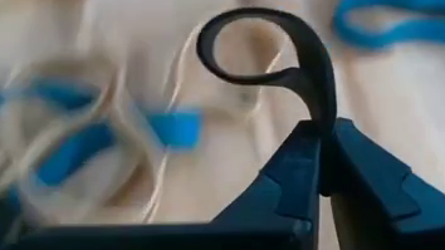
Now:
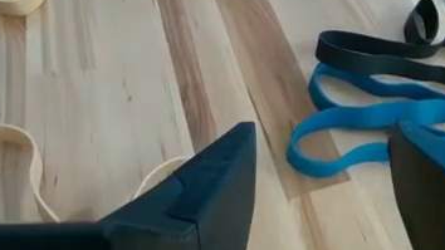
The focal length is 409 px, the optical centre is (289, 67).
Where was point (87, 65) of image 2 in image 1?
out of view
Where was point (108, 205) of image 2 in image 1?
[158, 50]
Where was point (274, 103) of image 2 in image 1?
out of view
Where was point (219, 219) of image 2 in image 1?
on the gripper
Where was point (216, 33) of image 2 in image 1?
out of view
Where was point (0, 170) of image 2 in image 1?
[52, 8]
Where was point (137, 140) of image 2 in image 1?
out of view
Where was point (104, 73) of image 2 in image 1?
out of view
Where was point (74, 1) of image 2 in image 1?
out of view
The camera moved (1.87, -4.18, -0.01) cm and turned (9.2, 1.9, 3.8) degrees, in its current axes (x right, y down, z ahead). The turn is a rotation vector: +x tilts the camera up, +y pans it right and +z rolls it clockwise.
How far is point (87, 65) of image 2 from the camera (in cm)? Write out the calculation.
Same point in image 1: out of view, so can't triangulate
Depth by eye ~ 26.1 cm
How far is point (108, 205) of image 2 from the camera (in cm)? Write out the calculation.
Same point in image 1: (158, 50)
Lens distortion: small
Without the rotation = (158, 50) rotated by (-9.2, -1.9, -3.8) degrees = (143, 125)
Disparity in y = 125 - 205 = -80 px
Pixels from centre = 125 - 67 = 58 px
Depth = (focal length * move down - pixels from centre * move ahead) / disparity = (409 * (-4.18) - 58 * (-0.01)) / (-80) = (-1709.62 - (-0.58)) / (-80) = -1709.04 / (-80) = 21.4 cm
